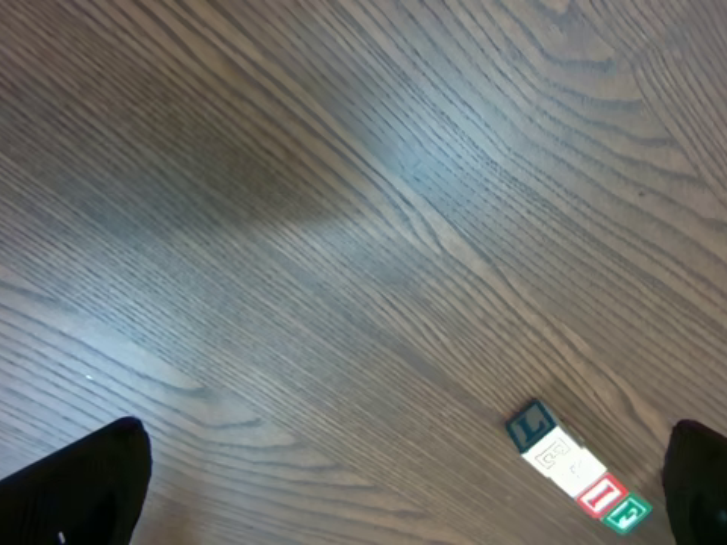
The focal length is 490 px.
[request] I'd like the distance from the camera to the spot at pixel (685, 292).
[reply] 30.7 cm
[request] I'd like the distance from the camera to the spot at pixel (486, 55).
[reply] 24.2 cm
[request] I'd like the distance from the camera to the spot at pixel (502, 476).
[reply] 34.2 cm
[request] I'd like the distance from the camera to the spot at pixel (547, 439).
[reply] 29.6 cm
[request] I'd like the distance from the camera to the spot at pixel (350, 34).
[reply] 23.2 cm
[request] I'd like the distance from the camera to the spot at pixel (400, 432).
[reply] 31.7 cm
